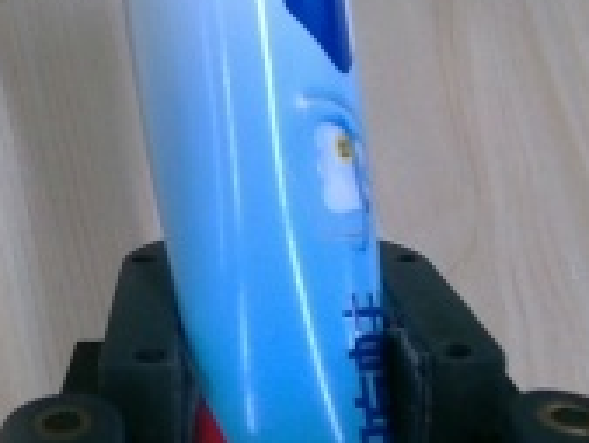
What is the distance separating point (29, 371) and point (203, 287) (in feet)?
0.320

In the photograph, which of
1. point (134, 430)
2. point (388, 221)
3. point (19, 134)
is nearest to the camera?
point (134, 430)

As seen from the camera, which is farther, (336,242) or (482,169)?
(482,169)

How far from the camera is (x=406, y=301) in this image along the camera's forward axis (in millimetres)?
86

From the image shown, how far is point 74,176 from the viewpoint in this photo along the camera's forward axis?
174mm

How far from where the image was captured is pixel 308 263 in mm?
79

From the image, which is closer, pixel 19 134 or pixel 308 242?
pixel 308 242

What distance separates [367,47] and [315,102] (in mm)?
129

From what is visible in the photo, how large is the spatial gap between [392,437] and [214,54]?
44mm

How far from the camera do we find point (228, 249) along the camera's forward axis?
0.258ft

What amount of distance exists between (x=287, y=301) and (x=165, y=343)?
1.3cm

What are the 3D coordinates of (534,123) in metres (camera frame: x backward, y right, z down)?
(-0.212, 0.063, -0.026)

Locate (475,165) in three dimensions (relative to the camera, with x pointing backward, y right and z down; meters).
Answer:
(-0.204, 0.046, -0.014)

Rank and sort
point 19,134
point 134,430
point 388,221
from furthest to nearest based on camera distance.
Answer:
point 388,221 > point 19,134 > point 134,430

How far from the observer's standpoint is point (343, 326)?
8.0 cm

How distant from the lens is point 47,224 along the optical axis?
16.9 cm

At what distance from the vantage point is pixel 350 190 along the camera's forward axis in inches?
3.18

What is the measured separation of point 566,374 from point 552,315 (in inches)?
0.59

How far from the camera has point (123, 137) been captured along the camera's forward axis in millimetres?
179

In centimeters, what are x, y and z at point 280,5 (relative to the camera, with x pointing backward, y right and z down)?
(-7.9, -0.2, -2.2)

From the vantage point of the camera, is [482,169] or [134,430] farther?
[482,169]

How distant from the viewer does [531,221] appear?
0.672 ft
